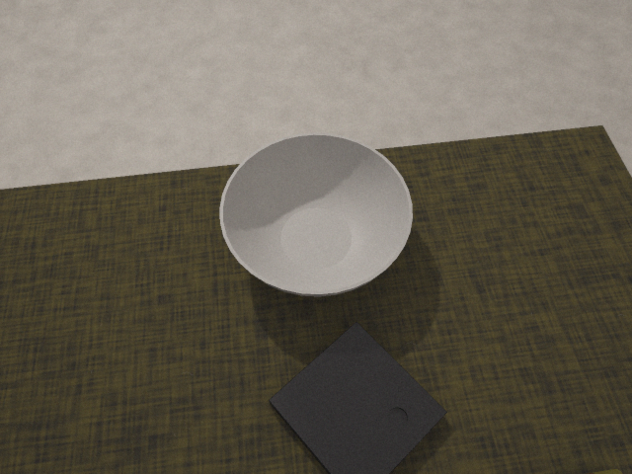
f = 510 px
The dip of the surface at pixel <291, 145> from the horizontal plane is 74°.
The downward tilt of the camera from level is 60°.
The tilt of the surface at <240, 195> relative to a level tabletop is 65°.
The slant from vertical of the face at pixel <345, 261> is 79°.
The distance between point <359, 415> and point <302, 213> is 0.211 m.
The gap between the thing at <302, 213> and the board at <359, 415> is 0.030 m.
